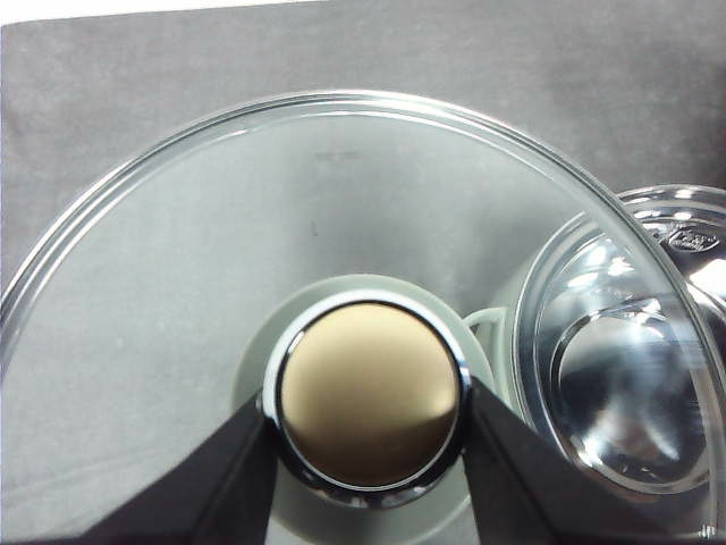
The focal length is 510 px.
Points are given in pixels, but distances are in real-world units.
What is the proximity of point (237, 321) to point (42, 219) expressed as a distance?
0.21 meters

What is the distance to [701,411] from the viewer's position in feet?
0.58

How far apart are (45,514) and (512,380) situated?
357 millimetres

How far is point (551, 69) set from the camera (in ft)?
1.82

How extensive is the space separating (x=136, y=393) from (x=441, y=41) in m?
0.47

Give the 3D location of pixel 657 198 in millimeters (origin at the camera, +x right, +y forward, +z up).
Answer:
(182, 337, 48)

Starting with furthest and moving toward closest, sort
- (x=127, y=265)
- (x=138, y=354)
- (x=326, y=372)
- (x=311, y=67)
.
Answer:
1. (x=311, y=67)
2. (x=127, y=265)
3. (x=138, y=354)
4. (x=326, y=372)

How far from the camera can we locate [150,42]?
1.855ft

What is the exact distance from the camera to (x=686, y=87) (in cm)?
54.8

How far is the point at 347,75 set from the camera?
551 mm

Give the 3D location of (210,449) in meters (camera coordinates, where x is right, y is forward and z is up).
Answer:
(-0.027, 0.083, -0.029)

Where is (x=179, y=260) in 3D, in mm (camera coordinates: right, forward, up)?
(-179, 467, 10)

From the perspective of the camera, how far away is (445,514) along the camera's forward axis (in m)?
0.11

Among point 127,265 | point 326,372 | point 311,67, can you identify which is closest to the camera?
point 326,372

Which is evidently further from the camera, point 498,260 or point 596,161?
point 596,161

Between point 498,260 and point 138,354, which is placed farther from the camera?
point 498,260

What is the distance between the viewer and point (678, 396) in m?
0.39

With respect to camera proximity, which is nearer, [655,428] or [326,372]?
[326,372]

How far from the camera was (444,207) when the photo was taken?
49.1 centimetres

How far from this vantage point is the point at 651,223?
34.9 centimetres

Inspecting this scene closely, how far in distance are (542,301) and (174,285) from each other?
31.4 centimetres
